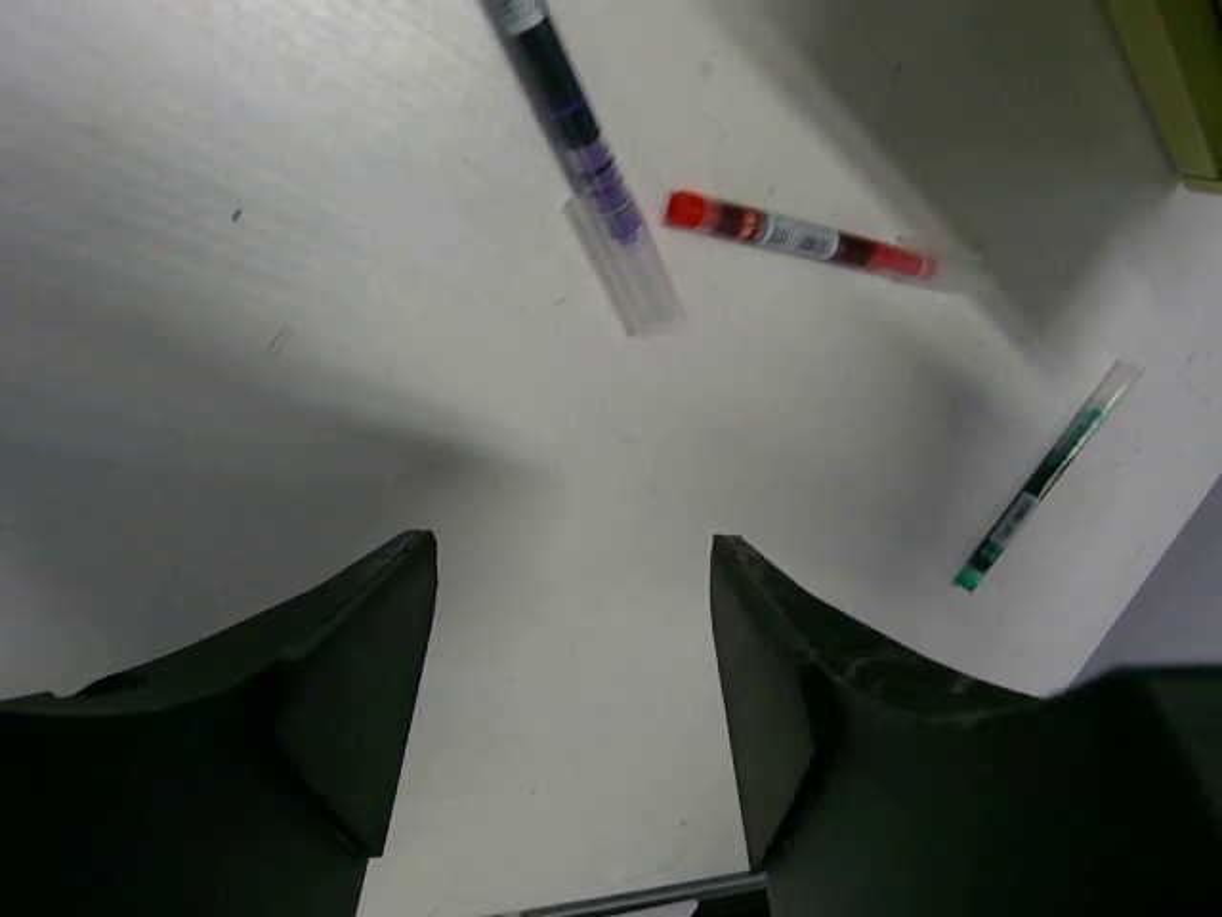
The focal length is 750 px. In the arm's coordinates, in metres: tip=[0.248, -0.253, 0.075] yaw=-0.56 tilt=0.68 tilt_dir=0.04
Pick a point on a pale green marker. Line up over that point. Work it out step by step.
Pale green marker: at (1121, 373)
Going straight down, the gripper lands at: (445, 431)
Gap right in the picture ≈ 0.355 m
Gap up in the picture ≈ -0.060 m (measured parallel to the ground, though from here the point appears above the landing spot)
Picture right, in the arm's axes = (cos(yaw), sin(yaw)) = (cos(-0.56), sin(-0.56)) = (0.847, -0.531)
Picture up, in the arm's axes = (-sin(yaw), cos(yaw)) = (0.531, 0.847)
Move = gap right × picture right + gap up × picture up = 0.355 × (0.847, -0.531) + (-0.060) × (0.531, 0.847) = (0.269, -0.239) m
Target = tip + move = (0.248, -0.253) + (0.269, -0.239) = (0.517, -0.492) m
Distance to move = √(0.269² + (-0.239)²) = 0.360 m
Already lined up (within 0.02 m)? 0.360 ≥ 0.02, so no
